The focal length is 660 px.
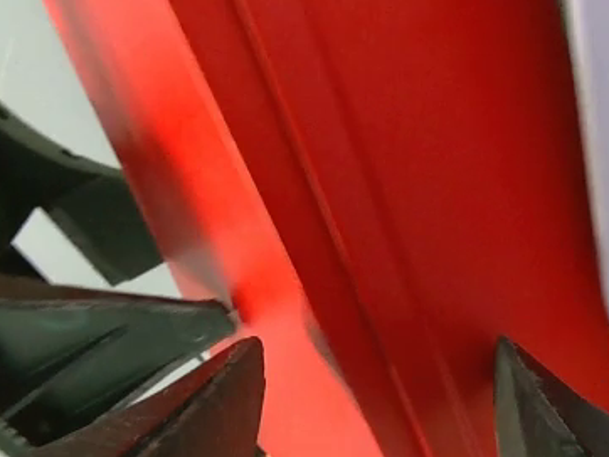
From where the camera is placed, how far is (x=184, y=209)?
0.207 meters

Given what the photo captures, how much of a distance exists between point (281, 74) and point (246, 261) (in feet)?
0.215

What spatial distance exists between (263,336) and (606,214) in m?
0.104

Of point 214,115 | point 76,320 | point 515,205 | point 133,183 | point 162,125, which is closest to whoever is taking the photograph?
point 214,115

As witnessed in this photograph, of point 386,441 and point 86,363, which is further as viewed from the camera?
point 86,363

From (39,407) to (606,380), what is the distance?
18.8 centimetres

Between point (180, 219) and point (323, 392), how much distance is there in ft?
0.293

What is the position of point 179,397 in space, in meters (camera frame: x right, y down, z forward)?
(-0.020, 0.027, 0.109)

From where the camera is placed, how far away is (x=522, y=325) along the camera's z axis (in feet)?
0.461

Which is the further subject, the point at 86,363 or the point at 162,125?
the point at 86,363

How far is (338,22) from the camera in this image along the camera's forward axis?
11.1 cm

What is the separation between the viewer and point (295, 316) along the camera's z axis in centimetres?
14.5

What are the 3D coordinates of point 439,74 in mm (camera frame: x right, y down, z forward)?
(25, -28, 121)

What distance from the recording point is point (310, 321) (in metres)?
0.130

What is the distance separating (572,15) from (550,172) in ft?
0.109

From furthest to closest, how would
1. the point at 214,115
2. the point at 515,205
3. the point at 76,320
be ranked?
the point at 76,320 > the point at 515,205 > the point at 214,115

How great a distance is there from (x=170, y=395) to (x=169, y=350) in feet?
0.436

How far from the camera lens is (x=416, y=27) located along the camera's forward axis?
0.117 meters

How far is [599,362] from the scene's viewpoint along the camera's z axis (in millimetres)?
155

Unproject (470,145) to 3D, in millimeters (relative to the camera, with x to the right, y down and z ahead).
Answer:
(32, -16, 126)

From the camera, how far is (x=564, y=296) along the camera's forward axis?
5.73 inches

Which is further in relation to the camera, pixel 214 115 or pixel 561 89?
pixel 561 89

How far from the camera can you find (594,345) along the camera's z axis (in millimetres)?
153
